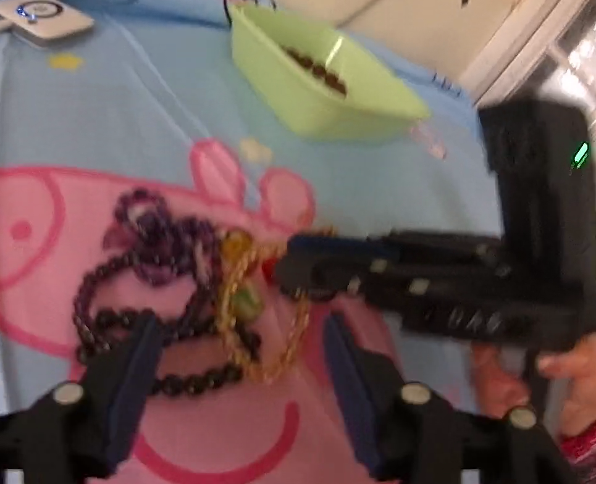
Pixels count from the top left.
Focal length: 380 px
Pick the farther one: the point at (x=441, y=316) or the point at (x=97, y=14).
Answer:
the point at (x=97, y=14)
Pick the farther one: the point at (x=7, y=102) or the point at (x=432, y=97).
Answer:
the point at (x=432, y=97)
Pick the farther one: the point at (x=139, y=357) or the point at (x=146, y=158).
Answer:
the point at (x=146, y=158)
